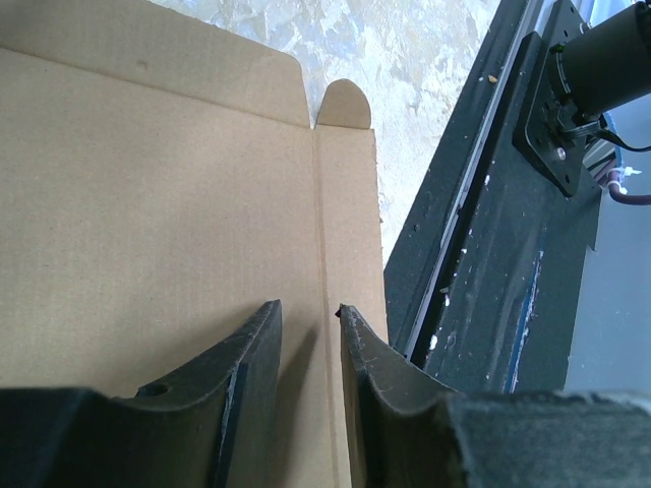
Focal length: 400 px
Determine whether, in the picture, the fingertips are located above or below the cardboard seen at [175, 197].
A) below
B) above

A

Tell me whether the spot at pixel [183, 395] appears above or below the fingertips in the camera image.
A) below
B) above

A

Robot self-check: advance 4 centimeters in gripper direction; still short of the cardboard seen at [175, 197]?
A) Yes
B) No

B

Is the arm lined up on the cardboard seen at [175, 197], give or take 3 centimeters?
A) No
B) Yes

A

